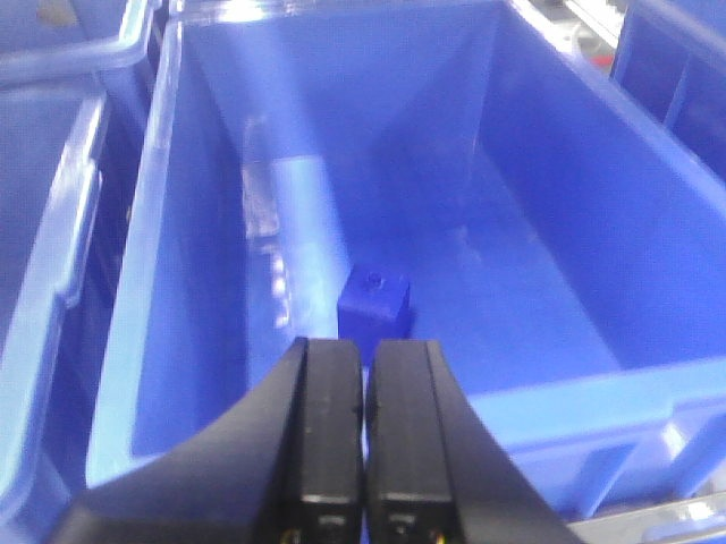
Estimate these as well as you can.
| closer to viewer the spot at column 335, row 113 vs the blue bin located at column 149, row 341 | blue bin located at column 149, row 341 |
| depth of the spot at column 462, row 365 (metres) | 0.440 |
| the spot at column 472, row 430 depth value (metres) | 0.086 |
